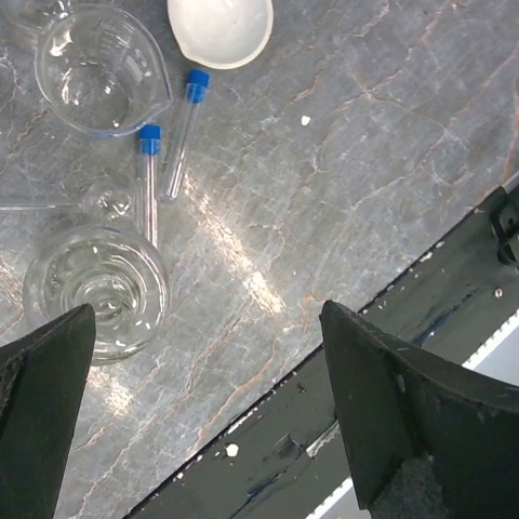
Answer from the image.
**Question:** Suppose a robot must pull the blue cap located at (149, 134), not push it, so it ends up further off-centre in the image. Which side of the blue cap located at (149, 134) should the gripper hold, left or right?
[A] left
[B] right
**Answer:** [A] left

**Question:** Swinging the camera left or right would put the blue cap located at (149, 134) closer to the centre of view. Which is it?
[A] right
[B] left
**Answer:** [B] left

